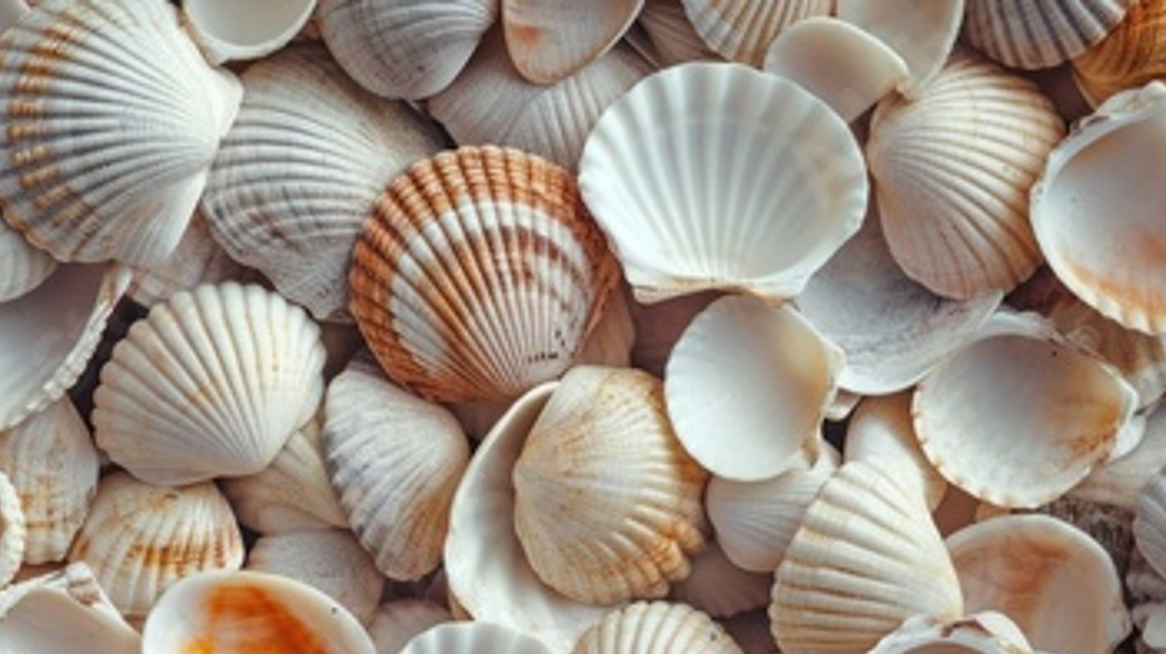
Q: Give me the depth of the beige shell near (606, 489). (Unit: cm)
A: 41.6
Q: Camera-to-seashell near (725, 170) range? (Unit: cm)
A: 42.5
Q: Give an estimate of the distance between the spot at pixel (509, 459) and the beige shell near (606, 489). (Unit: cm)
A: 1.9
Q: The spot at pixel (509, 459) is how far from the camera? (Unit: cm)
A: 42.9
Q: The spot at pixel (622, 127) to the seashell near (725, 170), how far? (Unit: cm)
A: 1.6
Q: depth of the spot at pixel (622, 127)
(Unit: cm)
A: 42.3
